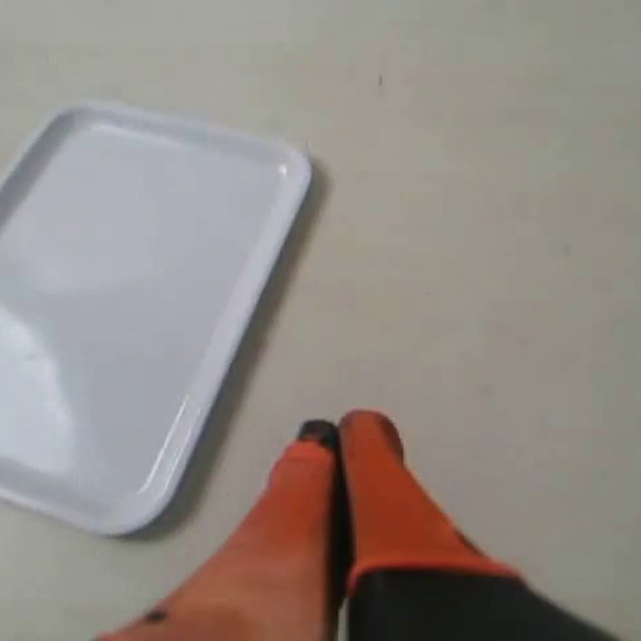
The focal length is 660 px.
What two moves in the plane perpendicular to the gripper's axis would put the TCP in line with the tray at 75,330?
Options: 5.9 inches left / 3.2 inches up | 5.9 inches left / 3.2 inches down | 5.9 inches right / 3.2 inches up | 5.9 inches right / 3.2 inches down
5.9 inches left / 3.2 inches down
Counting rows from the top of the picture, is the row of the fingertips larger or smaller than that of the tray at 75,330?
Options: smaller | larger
larger
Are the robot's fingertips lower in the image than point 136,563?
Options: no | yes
no
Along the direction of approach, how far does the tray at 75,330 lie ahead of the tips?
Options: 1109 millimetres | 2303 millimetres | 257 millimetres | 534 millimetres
257 millimetres
